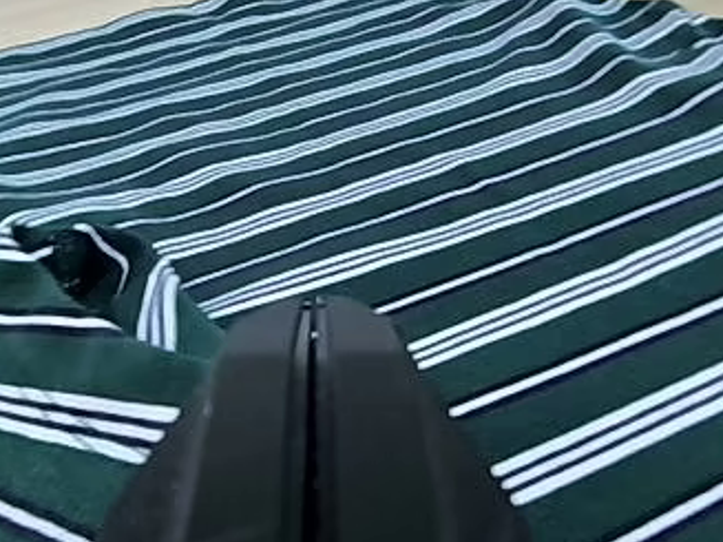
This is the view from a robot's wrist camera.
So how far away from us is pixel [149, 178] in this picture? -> about 9.1 inches
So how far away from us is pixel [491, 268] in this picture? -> about 7.5 inches
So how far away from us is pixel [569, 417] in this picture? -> about 6.0 inches
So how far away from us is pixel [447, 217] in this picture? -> about 8.2 inches
